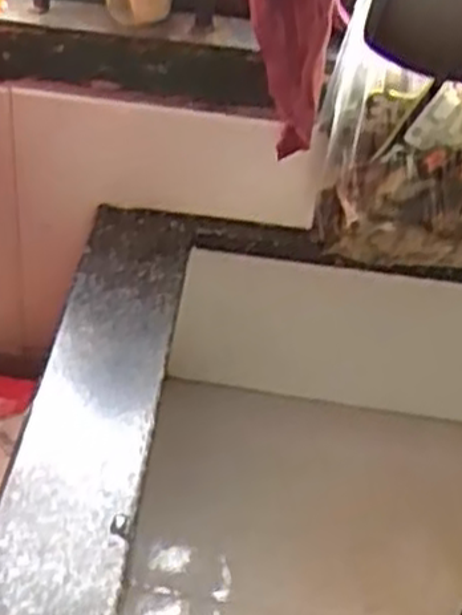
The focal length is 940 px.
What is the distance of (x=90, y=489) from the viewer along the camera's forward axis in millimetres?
505

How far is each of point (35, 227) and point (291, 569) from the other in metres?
0.323

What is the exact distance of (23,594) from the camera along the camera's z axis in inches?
18.04

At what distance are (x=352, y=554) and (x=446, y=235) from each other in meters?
0.255

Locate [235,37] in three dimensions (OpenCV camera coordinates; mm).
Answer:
(3, -186, 639)

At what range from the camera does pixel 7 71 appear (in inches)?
26.54

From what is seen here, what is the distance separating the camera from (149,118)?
26.51 inches

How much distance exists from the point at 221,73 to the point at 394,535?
1.208 ft

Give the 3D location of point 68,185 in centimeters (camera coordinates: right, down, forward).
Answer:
(-12.4, -9.3, 70.9)

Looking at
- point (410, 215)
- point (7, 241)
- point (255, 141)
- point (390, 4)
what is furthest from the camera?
point (7, 241)

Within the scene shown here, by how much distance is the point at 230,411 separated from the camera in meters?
0.783

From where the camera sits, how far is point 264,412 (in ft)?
2.590

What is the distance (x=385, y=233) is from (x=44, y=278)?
0.966 ft

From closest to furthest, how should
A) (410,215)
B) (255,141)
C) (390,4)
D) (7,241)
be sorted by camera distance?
(390,4)
(410,215)
(255,141)
(7,241)

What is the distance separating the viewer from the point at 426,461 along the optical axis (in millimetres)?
775

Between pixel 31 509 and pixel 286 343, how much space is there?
32.5 centimetres

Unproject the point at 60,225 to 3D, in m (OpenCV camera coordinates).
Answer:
(-0.134, -0.065, 0.728)

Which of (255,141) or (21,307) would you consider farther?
(21,307)

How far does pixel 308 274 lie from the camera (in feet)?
2.361

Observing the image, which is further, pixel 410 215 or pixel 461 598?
pixel 461 598

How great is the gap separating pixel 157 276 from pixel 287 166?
120mm

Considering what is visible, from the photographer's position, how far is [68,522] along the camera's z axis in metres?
0.490
